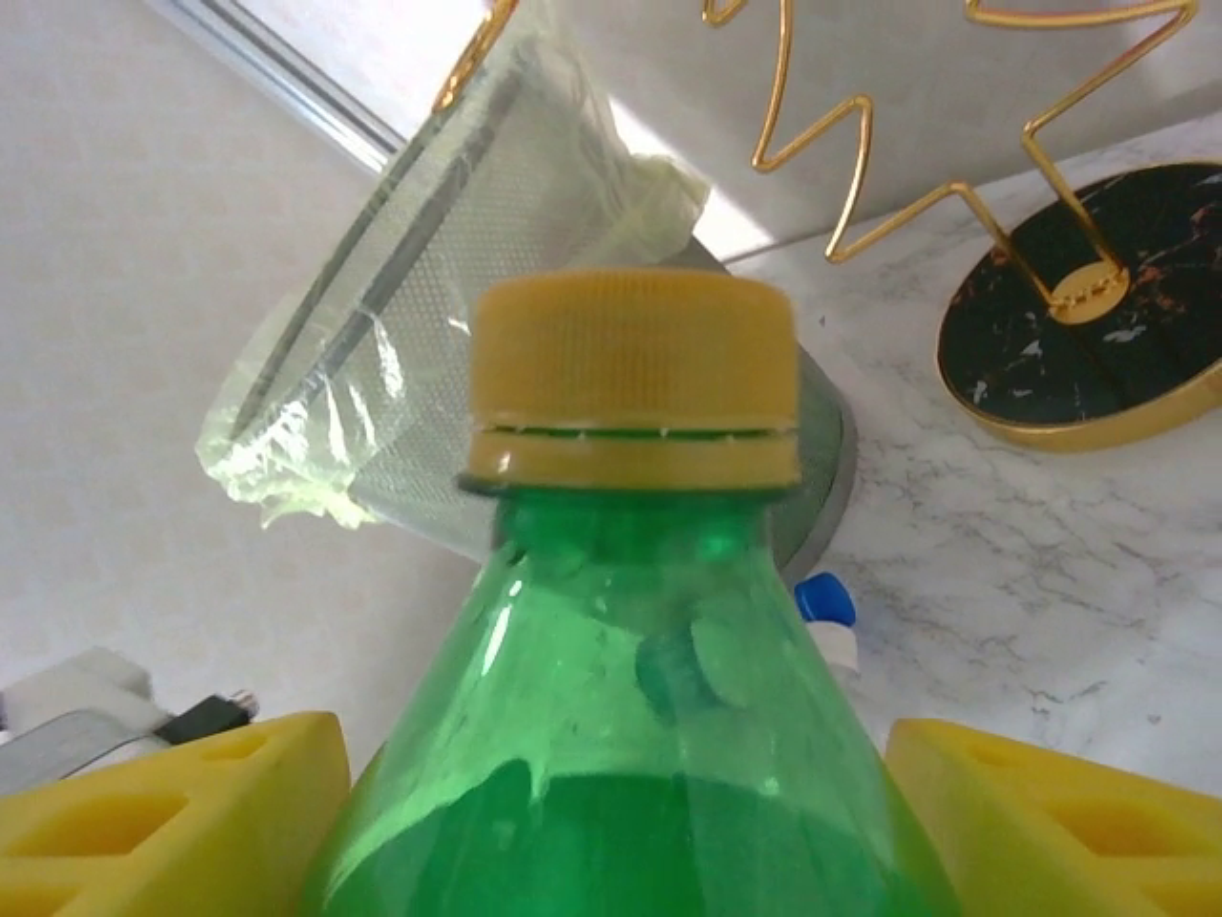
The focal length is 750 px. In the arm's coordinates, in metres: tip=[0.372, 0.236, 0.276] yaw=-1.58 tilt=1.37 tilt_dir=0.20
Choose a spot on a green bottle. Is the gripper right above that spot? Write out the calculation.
Green bottle: pixel (631, 740)
Where the gripper would land: (615, 754)
Gap right in the image: about 0.018 m
Gap up in the image: about -0.012 m
Image right, in the arm's axes = (cos(yaw), sin(yaw)) = (cos(-1.58), sin(-1.58)) = (-0.009, -1.000)
Image up, in the arm's axes = (-sin(yaw), cos(yaw)) = (1.000, -0.009)
Move = gap right * image right + gap up * image up = 0.018 * (-0.009, -1.000) + (-0.012) * (1.000, -0.009) = (-0.012, -0.018) m
New position = tip + move = (0.372, 0.236) + (-0.012, -0.018) = (0.360, 0.218) m
Length of the move = sqrt((-0.012)^2 + (-0.018)^2) = 0.022 m
Lined up (within 0.02 m)? 0.022 >= 0.02, so no
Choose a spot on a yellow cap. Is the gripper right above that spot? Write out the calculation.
Yellow cap: pixel (587, 358)
Where the gripper would land: (615, 754)
Gap right in the image: about 0.032 m, after correcting for the viewing angle (in raw pixels, the point is left of the landing spot)
Gap up in the image: about 0.018 m
Image right, in the arm's axes = (cos(yaw), sin(yaw)) = (cos(-1.58), sin(-1.58)) = (-0.009, -1.000)
Image up, in the arm's axes = (-sin(yaw), cos(yaw)) = (1.000, -0.009)
Move = gap right * image right + gap up * image up = 0.032 * (-0.009, -1.000) + 0.018 * (1.000, -0.009) = (0.018, -0.032) m
New position = tip + move = (0.372, 0.236) + (0.018, -0.032) = (0.390, 0.204) m
Length of the move = sqrt(0.018^2 + (-0.032)^2) = 0.037 m
Lined up (within 0.02 m)? 0.037 >= 0.02, so no
